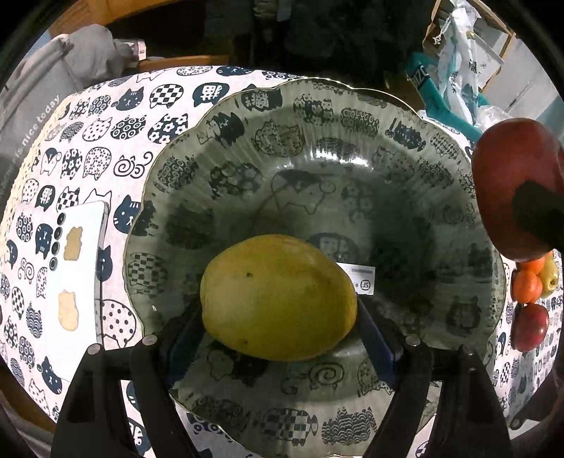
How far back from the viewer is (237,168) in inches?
6.34

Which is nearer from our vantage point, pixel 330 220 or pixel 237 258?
pixel 237 258

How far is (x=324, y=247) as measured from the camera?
14.9 centimetres

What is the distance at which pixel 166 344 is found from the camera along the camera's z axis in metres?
0.067

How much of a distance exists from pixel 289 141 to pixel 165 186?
105 millimetres

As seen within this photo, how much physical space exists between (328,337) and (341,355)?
6.2 cm

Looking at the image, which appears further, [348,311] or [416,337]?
[348,311]

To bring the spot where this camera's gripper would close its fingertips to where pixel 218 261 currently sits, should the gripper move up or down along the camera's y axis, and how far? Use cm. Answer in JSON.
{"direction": "up", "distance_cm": 2.4}

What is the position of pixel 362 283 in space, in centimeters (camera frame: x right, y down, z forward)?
(5.7, 3.2, 14.1)

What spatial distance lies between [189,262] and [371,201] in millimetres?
142

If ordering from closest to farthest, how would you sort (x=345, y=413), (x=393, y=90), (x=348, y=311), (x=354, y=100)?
(x=348, y=311)
(x=345, y=413)
(x=354, y=100)
(x=393, y=90)

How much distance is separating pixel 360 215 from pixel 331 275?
85 millimetres

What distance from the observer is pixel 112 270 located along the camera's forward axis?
0.428 feet

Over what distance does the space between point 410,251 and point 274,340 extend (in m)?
0.128

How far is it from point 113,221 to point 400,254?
23.3 centimetres

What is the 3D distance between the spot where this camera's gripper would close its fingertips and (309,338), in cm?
5.1

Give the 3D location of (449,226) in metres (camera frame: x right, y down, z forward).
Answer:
(0.149, -0.010, 0.147)

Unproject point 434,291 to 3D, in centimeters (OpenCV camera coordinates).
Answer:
(12.2, 4.2, 13.6)

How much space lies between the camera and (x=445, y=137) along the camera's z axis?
17.0 centimetres

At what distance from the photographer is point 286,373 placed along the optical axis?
123mm

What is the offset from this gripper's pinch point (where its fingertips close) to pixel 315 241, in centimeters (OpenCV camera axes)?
(2.5, -3.2, 2.0)

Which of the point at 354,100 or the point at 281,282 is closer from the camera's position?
the point at 281,282

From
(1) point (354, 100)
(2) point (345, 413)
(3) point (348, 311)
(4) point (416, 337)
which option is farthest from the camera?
(1) point (354, 100)

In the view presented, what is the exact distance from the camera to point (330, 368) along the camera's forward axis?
0.412 ft

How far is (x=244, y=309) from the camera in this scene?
0.081 metres

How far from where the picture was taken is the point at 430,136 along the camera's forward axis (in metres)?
0.174

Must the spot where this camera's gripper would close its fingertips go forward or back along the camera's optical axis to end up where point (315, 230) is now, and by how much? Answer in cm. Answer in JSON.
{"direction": "forward", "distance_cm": 2.2}
